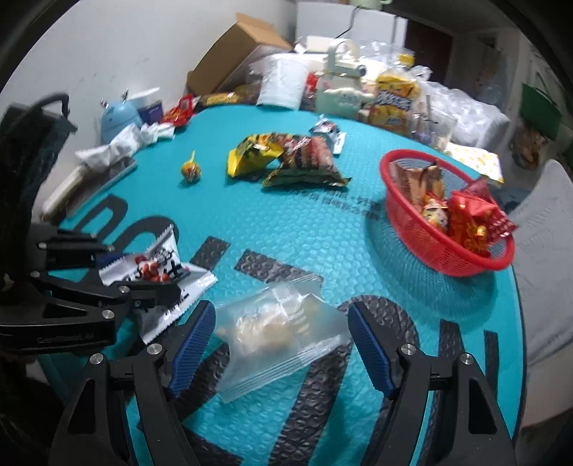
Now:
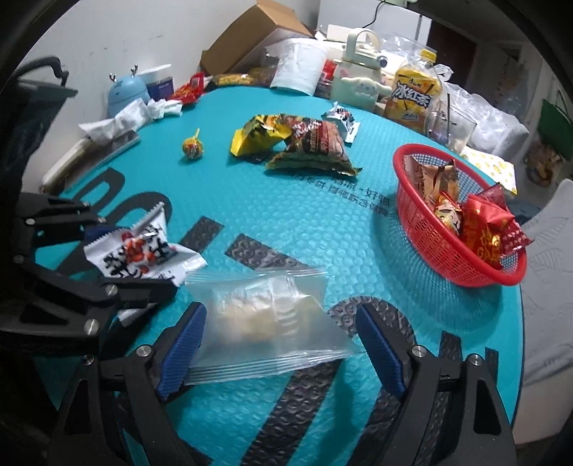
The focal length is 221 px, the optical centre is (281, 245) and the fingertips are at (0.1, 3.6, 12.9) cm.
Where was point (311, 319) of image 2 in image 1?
[320, 319]
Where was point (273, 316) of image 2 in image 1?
[284, 318]
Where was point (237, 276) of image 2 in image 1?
[248, 288]
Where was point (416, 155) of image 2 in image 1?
[401, 160]
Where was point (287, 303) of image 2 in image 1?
[294, 305]
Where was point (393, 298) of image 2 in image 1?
[390, 294]
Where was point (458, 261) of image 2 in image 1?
[447, 254]
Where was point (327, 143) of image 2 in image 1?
[317, 158]
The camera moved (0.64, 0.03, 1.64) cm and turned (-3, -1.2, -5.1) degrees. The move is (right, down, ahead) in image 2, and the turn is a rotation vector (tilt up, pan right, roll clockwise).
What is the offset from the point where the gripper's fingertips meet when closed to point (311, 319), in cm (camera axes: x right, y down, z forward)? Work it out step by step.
In image 1: (320, 319)
Lens distortion: small
Without the rotation = (320, 319) rotated by (3, 1.2, 5.1) degrees = (318, 310)
Shift in y = 310 − 319 = -9 px, too small to triangulate
Estimated depth ≈ 12.9 cm
Right of the camera ≈ 1.8 cm
Down from the camera ≈ 4.5 cm
Offset = (right, down, depth) − fingertips = (1.8, 4.5, 12.9) − (0.1, 3.6, 12.9) = (1.7, 0.9, 0.0) cm
Between the fingers? yes
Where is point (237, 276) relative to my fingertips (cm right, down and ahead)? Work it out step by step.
In image 1: (248, 288)
Lens distortion: small
Without the rotation = (248, 288) rotated by (3, 1.2, 5.1) degrees = (250, 273)
Shift in x = 250 − 237 = 13 px
Pixels from centre = 250 − 281 = -31 px
Depth = (focal length × move right − pixels from centre × move ahead) / shift = (221 × 0.64 − (-31) × 1.64) / 13 = (141.44 − (-50.84)) / 13 = 192.28 / 13 = 14.8 cm
Right of the camera = (x − centre x) × depth / focal length = (237 − 281) × 14.8 / 221 = -2.9 cm
Down from the camera = (y − centre y) × depth / focal length = (276 − 245) × 14.8 / 221 = 2.1 cm
Offset = (right, down, depth) − fingertips = (-2.9, 2.1, 14.8) − (0.1, 3.6, 12.9) = (-3.0, -1.5, 1.9) cm
Between the fingers? no
